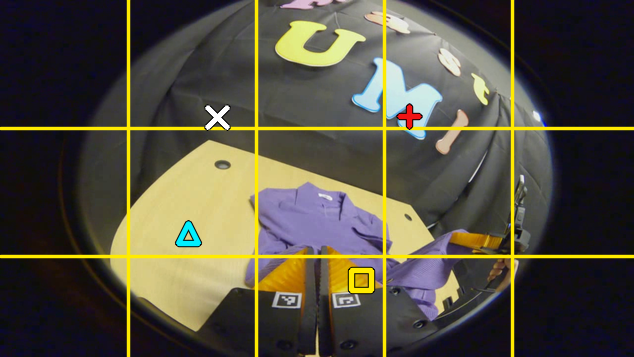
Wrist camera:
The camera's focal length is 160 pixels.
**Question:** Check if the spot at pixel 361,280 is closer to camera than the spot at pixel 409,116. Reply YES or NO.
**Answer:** YES

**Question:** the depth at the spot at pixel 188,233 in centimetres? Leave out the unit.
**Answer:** 23.7

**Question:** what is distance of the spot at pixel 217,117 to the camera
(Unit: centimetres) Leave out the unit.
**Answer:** 54.8

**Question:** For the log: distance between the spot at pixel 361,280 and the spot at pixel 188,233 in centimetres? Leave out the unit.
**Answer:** 34.5

